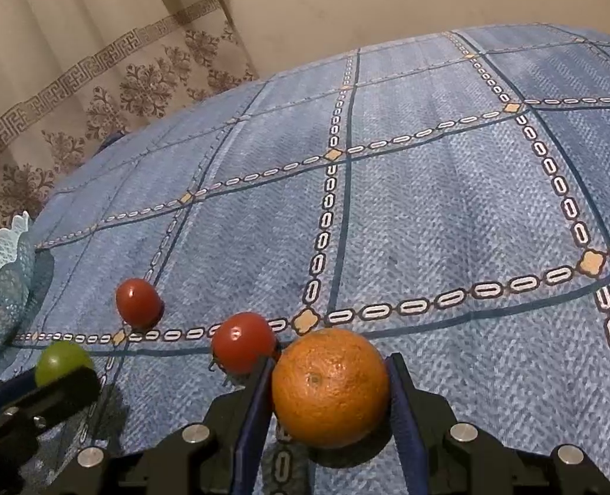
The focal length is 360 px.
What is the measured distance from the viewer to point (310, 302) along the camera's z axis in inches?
6.51

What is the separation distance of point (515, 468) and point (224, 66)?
1206 mm

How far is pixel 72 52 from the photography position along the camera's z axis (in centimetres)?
54.2

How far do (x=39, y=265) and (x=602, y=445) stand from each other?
48.5 cm

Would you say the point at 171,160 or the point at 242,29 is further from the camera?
the point at 242,29

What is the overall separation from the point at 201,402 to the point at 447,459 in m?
0.12

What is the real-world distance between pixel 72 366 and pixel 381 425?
140mm

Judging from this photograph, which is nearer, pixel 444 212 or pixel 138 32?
pixel 444 212

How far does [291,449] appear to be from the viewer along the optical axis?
0.391 feet

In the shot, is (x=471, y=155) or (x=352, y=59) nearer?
(x=471, y=155)

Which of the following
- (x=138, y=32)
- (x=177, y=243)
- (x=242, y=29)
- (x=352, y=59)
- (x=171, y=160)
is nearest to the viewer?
(x=177, y=243)

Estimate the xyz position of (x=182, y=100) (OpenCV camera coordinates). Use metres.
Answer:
(-0.307, -0.367, 0.813)

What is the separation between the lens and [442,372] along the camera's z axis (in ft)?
0.39

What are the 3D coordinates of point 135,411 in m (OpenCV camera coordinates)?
(-0.089, 0.082, 0.158)

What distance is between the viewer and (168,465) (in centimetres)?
6.2

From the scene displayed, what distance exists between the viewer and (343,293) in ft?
0.53

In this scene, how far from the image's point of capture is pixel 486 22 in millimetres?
794

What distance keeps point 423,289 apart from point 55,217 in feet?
1.58

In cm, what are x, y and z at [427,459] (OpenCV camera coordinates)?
(2.6, 4.6, 6.5)

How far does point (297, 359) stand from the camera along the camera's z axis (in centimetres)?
10.6

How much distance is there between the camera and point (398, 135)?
0.23 metres

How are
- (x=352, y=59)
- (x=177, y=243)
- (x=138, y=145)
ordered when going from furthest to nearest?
1. (x=138, y=145)
2. (x=352, y=59)
3. (x=177, y=243)

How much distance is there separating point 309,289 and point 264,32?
108.2 centimetres
